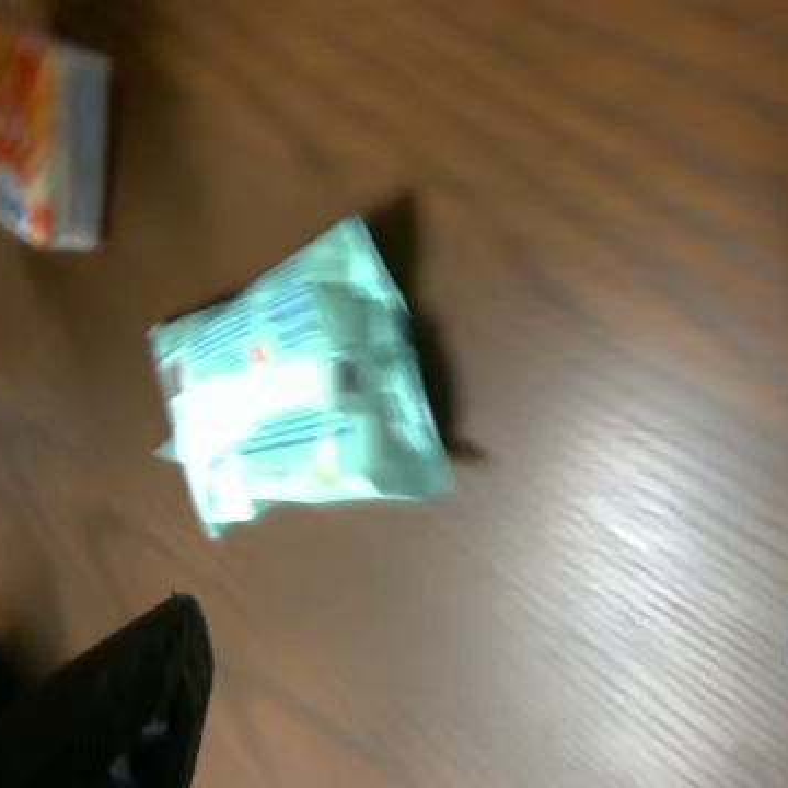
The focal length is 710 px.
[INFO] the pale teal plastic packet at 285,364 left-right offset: left 6.0 cm
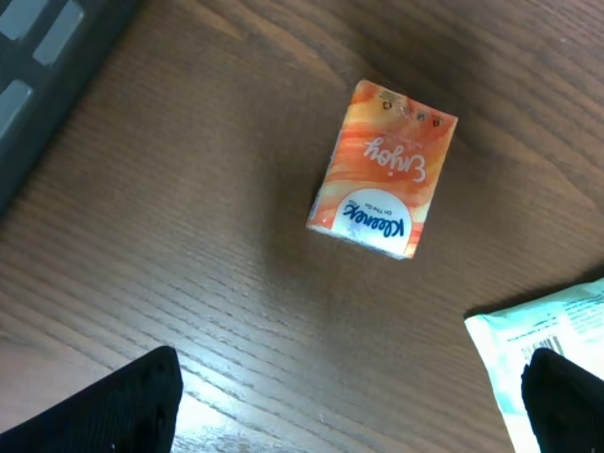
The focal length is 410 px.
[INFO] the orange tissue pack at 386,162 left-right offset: right 1.9 cm
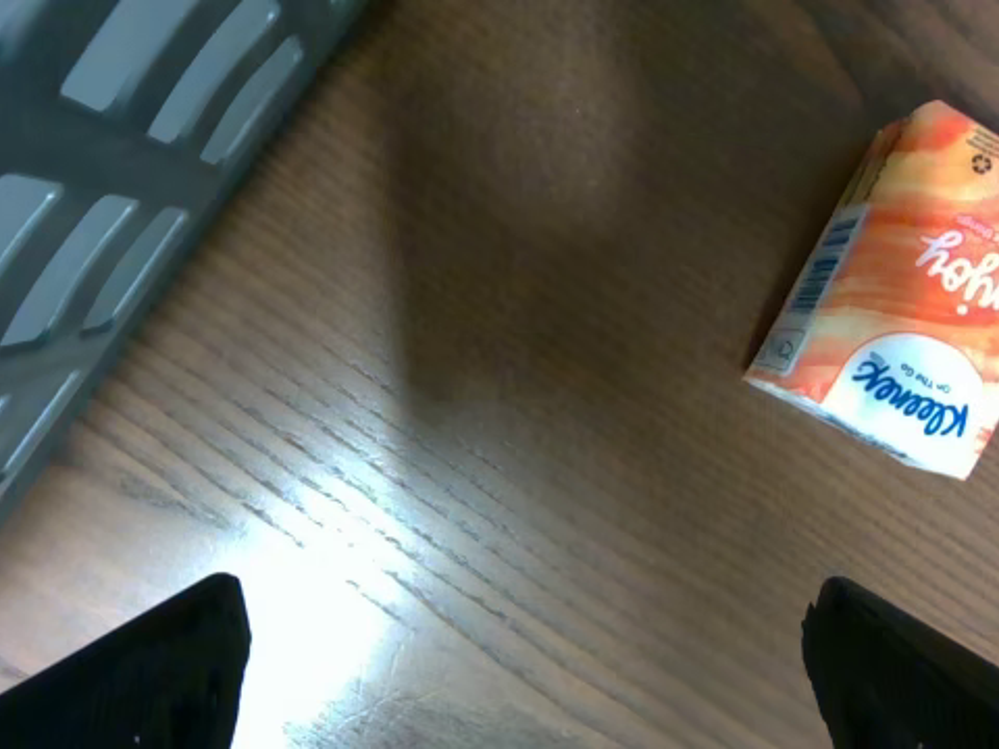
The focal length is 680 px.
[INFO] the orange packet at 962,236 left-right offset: right 10.2 cm
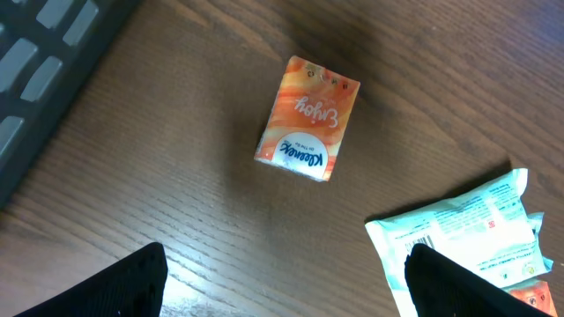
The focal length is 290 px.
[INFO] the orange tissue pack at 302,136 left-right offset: right 1.3 cm
